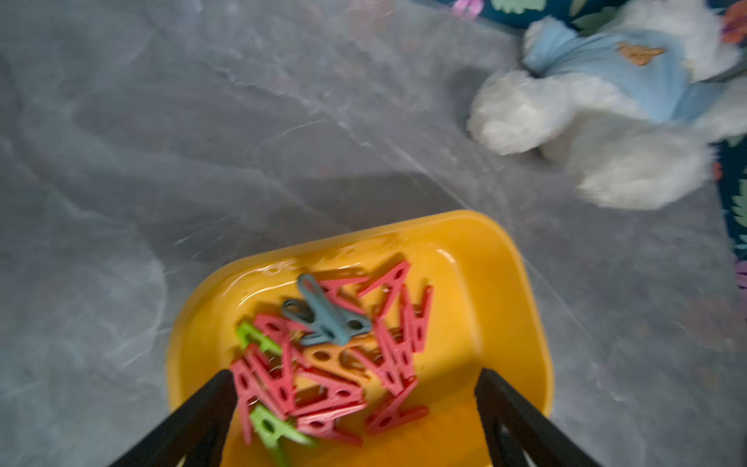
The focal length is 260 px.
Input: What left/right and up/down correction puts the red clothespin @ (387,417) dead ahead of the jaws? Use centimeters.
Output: right by 2.2 centimetres, down by 14.1 centimetres
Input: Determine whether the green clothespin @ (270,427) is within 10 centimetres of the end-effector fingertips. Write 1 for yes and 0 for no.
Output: 0
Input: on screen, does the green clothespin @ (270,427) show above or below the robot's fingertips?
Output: below
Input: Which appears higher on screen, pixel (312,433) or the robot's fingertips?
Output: the robot's fingertips
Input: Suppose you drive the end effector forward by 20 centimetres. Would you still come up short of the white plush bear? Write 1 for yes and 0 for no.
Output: 0
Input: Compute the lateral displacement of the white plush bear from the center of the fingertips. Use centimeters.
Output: right by 19.3 centimetres
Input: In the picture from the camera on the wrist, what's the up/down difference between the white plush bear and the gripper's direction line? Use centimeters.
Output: up by 6.2 centimetres
